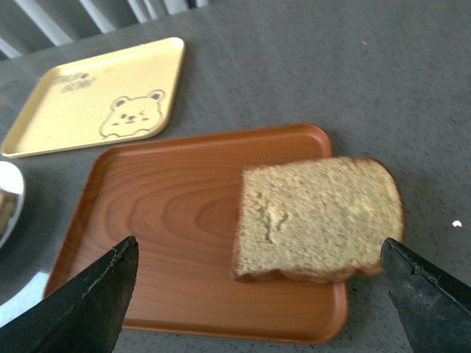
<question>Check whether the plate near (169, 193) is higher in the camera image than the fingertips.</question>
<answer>yes</answer>
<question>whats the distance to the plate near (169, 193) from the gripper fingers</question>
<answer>0.259 meters</answer>
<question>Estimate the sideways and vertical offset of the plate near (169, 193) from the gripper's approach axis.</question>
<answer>0.086 meters to the left; 0.116 meters down</answer>
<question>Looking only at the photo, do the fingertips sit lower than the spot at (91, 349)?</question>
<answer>no</answer>
